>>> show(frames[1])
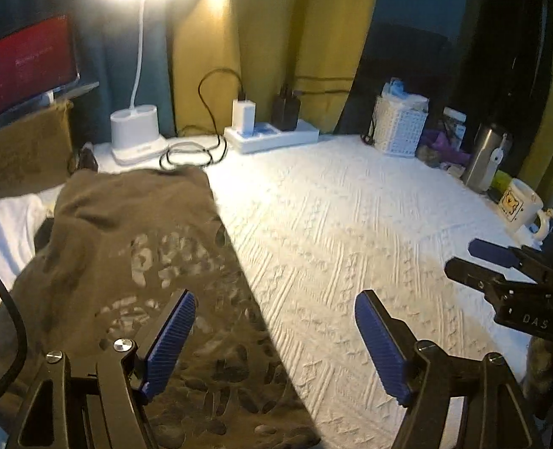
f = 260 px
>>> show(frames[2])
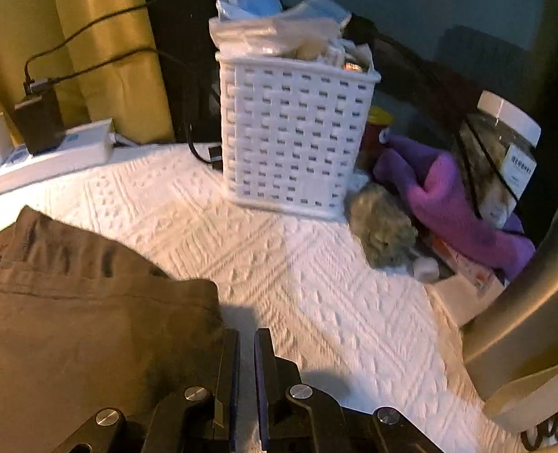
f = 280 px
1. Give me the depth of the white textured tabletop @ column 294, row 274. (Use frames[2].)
About 175 millimetres.
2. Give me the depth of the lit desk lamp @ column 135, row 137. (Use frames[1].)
Somewhere near 402 millimetres.
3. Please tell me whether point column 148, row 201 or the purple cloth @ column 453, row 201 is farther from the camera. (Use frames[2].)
Point column 148, row 201 sits farther back.
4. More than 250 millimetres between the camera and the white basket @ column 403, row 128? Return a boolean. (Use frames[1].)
True
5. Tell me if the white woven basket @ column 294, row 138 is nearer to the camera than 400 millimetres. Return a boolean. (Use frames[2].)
True
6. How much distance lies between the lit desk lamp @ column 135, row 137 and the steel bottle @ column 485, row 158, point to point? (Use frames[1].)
Estimated: 692 millimetres.
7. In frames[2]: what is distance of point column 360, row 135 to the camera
Approximately 171 millimetres.
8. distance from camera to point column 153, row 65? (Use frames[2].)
The depth is 207 millimetres.
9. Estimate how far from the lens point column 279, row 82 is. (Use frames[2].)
It's about 147 millimetres away.
